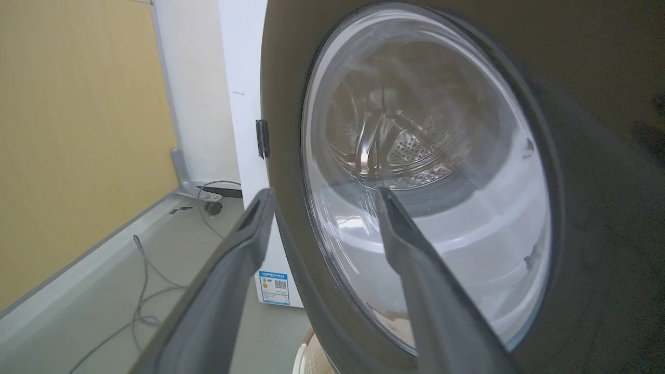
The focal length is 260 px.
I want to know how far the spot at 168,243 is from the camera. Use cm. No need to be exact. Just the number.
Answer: 88
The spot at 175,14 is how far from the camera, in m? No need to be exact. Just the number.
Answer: 0.85
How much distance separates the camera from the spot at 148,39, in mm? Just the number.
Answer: 835
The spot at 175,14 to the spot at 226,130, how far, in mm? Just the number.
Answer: 423
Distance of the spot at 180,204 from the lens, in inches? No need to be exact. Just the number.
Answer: 43
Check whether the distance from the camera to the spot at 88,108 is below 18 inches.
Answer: Nope.
